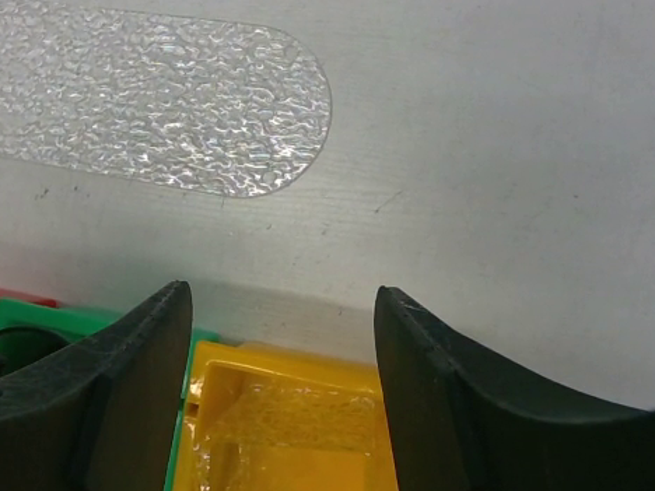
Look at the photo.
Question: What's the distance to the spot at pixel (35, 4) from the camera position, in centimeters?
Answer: About 38.5cm.

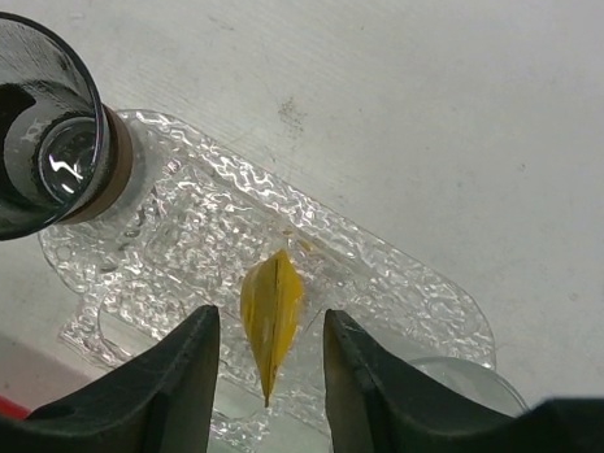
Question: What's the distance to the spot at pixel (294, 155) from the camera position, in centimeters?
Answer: About 30.2cm.

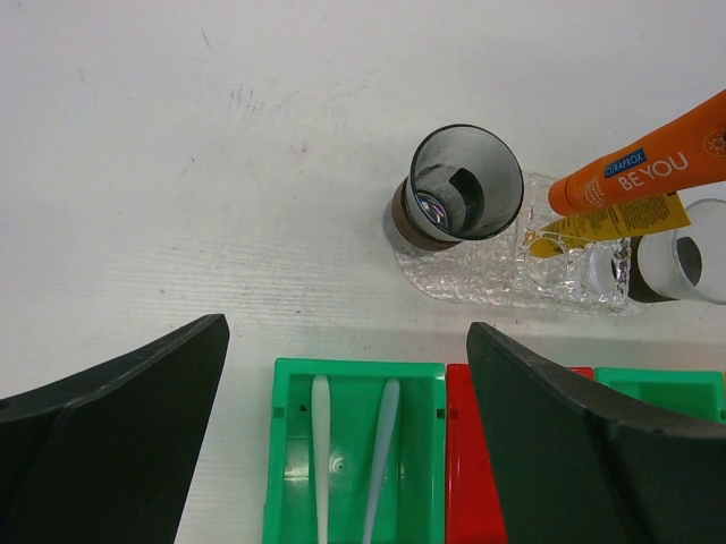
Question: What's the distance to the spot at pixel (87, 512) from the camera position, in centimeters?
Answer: About 7.7cm.

